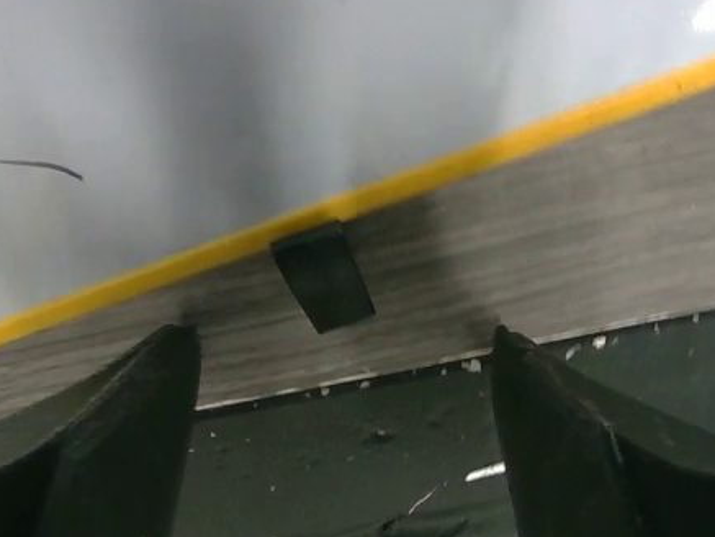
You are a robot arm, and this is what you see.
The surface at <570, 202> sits 0.146 meters from the camera.
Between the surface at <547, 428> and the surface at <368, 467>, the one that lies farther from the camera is the surface at <368, 467>.
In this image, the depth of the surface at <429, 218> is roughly 0.147 meters.
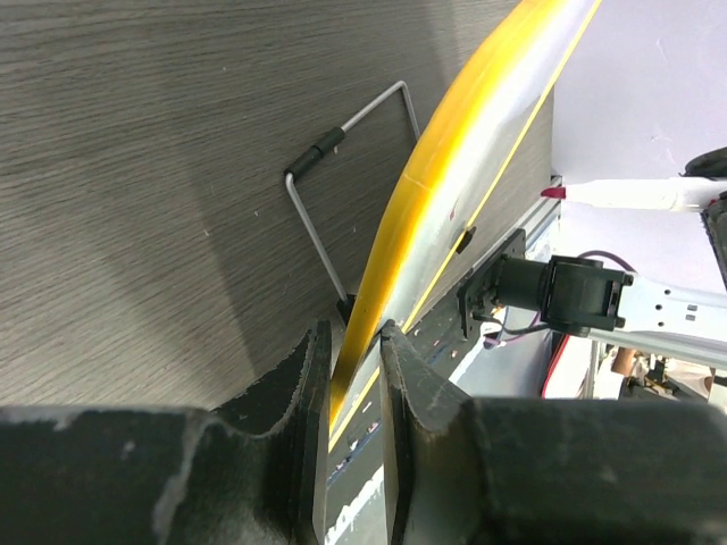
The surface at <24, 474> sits 0.031 meters from the camera.
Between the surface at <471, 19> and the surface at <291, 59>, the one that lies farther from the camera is the surface at <471, 19>.
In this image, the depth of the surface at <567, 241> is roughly 0.822 meters.
